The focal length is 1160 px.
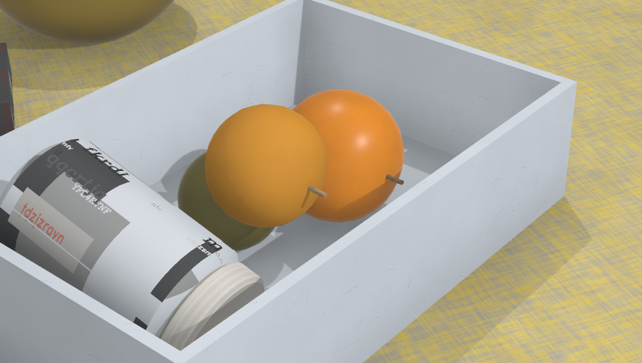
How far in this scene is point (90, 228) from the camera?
0.515 metres

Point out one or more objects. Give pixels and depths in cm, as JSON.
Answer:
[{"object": "jar", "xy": [123, 243], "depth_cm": 51.1}]

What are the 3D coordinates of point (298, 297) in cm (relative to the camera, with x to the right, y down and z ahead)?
(-0.9, 4.9, 49.2)

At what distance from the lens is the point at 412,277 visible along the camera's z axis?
565 millimetres

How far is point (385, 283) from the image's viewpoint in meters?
0.546

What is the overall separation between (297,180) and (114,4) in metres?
0.314

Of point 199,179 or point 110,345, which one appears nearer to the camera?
point 110,345

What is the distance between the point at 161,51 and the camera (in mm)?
846

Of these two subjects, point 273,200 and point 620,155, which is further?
point 620,155

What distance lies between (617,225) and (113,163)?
28.5 cm

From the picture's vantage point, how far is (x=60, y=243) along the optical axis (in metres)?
0.518

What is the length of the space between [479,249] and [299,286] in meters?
0.154

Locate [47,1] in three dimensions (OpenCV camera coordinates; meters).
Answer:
(-0.188, -0.124, 0.795)

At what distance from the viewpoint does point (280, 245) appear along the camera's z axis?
0.633 m

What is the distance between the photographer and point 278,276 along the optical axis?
0.609m

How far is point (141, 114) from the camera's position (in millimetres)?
660

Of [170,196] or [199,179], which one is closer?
[199,179]

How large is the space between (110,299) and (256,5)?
44.8 cm
